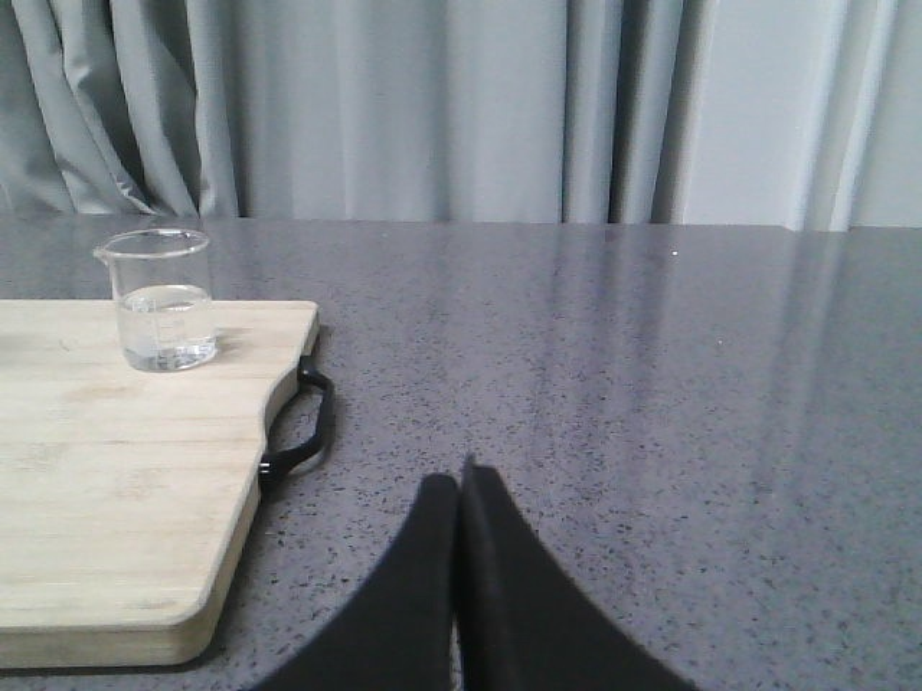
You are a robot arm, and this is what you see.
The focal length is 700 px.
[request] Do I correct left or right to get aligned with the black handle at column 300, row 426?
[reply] Confirmed: left.
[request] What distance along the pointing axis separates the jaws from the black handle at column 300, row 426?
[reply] That'd be 20.8 centimetres.
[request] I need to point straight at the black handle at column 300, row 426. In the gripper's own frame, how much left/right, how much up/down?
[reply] Move 7.8 centimetres left and 9.4 centimetres down.
